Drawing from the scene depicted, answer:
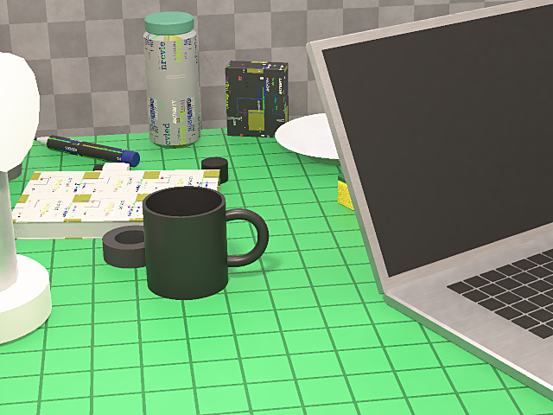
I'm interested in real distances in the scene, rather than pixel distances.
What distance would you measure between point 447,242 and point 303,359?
196mm

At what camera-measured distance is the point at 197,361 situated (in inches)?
35.94

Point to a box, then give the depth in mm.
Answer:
[256, 98], 1377 mm

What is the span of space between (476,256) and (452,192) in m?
0.061

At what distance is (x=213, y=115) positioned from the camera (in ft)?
5.727

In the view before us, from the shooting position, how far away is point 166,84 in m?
1.328

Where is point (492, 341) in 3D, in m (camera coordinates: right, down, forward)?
(0.167, 0.103, 0.912)

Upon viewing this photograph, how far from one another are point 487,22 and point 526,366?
0.367 m

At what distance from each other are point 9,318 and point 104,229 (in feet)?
0.696

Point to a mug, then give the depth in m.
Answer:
(193, 241), 0.990 m

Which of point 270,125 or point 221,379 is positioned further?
point 270,125

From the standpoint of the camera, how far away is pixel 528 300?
97.4 cm

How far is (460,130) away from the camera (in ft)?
3.487

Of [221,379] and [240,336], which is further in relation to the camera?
[240,336]

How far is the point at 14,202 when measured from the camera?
1.219 m

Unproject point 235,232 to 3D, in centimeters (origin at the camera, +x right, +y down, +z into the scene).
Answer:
(-4.0, 2.4, 114.1)

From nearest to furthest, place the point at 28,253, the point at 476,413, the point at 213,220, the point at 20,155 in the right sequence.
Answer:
the point at 476,413
the point at 20,155
the point at 213,220
the point at 28,253

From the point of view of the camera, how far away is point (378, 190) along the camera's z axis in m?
1.007

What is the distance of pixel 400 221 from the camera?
1013mm
